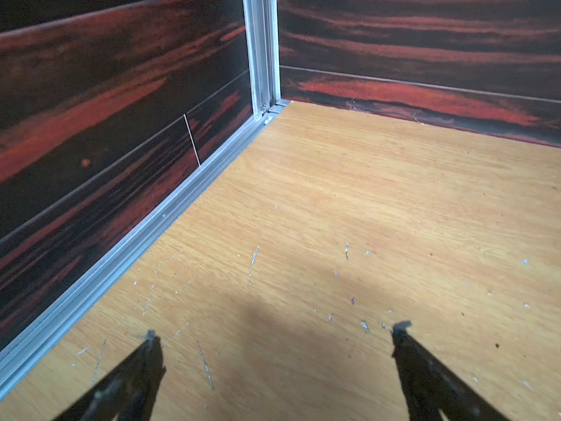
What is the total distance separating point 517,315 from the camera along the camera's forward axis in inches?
7.10

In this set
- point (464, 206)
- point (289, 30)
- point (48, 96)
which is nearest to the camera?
point (48, 96)

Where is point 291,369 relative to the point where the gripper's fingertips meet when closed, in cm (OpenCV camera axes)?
(0.9, 5.1, 6.6)

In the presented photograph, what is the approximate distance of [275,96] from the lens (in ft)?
1.465

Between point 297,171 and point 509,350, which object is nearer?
point 509,350

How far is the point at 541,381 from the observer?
0.153 m

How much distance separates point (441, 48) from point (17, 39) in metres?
0.429

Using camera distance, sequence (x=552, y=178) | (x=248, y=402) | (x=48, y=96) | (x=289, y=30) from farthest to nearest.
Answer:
(x=289, y=30) → (x=552, y=178) → (x=48, y=96) → (x=248, y=402)

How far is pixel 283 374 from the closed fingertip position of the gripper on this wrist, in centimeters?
8.3

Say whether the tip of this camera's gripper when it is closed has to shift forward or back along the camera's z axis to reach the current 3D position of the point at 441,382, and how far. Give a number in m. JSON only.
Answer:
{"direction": "back", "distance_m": 0.024}

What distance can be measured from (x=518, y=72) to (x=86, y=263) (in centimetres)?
54.9

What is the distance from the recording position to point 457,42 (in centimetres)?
29.8

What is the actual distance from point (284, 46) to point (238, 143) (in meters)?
0.172

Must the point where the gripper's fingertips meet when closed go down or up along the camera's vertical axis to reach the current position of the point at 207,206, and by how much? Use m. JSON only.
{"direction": "up", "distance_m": 0.056}

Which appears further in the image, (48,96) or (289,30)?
(289,30)

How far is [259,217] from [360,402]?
168mm

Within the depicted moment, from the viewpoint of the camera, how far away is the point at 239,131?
390mm

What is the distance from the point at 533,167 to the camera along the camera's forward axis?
29.4cm

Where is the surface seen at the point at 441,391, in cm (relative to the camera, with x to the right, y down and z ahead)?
(4.7, 4.9, 6.9)

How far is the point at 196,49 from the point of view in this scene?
0.320 meters

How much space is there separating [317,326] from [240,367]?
62 mm

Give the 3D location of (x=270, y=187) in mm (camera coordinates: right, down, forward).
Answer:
(-13, -26, 287)

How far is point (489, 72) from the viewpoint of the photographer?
11.97 inches

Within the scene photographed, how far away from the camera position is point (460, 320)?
179mm

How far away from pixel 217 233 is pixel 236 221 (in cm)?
2.3

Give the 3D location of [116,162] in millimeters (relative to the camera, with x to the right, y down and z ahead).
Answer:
(-190, -52, 268)
